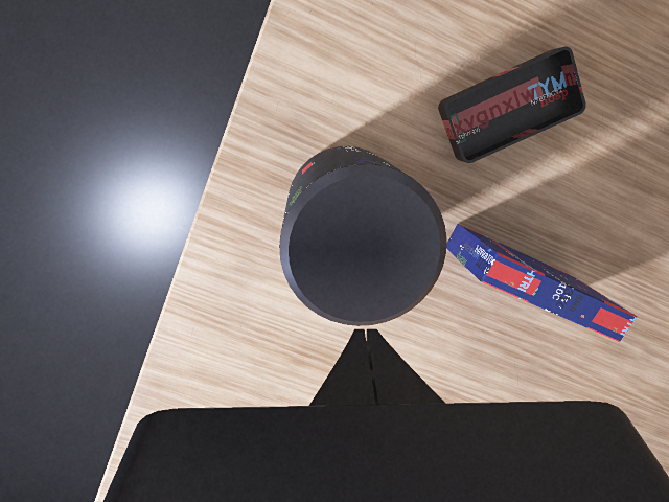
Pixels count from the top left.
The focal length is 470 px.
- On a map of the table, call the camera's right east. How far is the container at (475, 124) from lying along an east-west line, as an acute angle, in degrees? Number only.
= 24
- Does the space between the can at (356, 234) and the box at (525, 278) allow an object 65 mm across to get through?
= no
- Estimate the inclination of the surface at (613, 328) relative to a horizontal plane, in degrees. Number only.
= 0
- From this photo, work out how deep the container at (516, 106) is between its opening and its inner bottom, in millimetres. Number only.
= 13
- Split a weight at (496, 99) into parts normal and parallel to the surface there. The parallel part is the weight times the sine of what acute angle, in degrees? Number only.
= 0
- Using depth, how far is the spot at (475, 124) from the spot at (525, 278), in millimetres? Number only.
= 104
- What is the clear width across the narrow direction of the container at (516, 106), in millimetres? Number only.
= 38
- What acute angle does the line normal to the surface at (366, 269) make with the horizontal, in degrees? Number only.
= 90
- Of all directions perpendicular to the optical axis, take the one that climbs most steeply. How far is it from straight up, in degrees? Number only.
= 73
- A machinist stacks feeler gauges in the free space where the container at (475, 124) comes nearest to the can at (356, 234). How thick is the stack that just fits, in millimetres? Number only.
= 40
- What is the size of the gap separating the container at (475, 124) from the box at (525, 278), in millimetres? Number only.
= 41
